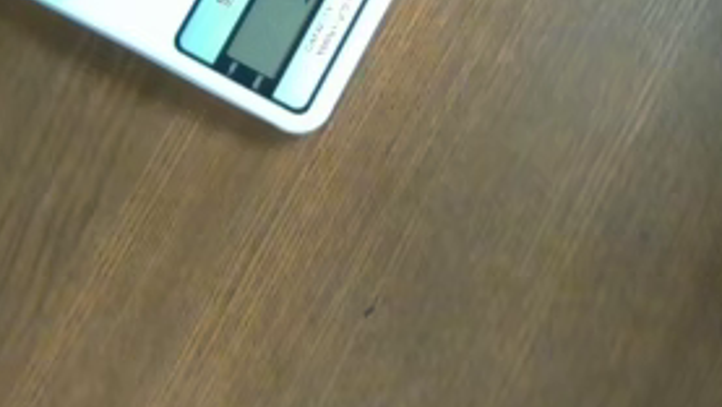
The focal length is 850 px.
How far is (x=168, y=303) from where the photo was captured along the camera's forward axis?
0.316 m

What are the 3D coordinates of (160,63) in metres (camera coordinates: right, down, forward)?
(-0.075, -0.052, 0.308)

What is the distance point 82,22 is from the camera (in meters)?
0.307

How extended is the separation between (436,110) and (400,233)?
0.161ft

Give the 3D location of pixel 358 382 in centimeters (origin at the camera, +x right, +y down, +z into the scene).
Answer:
(-0.2, 6.5, 31.4)

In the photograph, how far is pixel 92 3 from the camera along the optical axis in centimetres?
30.5

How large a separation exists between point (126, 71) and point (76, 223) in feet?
0.203

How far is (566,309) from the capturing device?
0.319 metres

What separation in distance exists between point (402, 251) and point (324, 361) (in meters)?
0.050

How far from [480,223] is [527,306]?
35mm

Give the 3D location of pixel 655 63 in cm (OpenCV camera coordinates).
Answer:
(11.2, -5.4, 33.0)

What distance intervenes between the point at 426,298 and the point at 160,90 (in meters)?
0.129

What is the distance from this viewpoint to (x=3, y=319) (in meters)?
0.314

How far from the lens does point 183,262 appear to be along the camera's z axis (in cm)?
31.8

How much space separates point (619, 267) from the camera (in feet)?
1.053

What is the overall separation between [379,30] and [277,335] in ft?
0.404

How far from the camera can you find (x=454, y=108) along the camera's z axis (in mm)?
327

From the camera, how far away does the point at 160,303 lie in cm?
31.6
